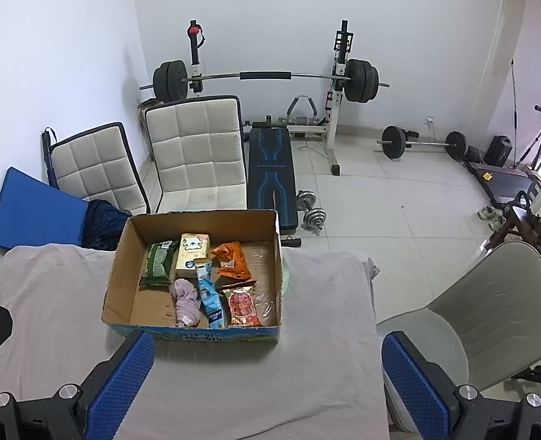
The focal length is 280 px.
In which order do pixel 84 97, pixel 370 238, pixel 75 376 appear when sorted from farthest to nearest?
pixel 370 238 → pixel 84 97 → pixel 75 376

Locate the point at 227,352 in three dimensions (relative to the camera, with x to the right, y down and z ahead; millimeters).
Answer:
(-84, 257, 490)

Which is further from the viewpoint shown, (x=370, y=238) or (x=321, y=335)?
(x=370, y=238)

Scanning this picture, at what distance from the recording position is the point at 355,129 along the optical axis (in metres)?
2.381

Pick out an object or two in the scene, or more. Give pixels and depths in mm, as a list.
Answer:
- light blue pouch (210, 296): 534 mm
- red packet (243, 308): 519 mm
- cream tissue pack (191, 255): 581 mm
- cardboard box (120, 263): 519 mm
- orange bag (231, 259): 582 mm
- pink cloth (187, 301): 518 mm

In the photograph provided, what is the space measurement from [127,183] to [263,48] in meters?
1.459

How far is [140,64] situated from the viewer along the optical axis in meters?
1.741

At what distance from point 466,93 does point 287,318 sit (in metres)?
2.729

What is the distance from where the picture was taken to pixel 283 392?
43.8 cm

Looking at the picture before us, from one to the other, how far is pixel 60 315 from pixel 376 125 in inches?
103.80

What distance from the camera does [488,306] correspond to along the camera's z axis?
0.648 meters

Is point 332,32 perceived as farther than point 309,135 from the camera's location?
No

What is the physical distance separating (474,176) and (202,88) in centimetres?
257.3

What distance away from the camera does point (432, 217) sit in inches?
69.18

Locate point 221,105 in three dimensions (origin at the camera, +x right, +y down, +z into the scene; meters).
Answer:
(-0.194, -0.465, 1.031)

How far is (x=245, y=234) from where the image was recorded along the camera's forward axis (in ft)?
2.093

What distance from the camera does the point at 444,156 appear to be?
2334 mm

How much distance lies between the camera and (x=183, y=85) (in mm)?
1672
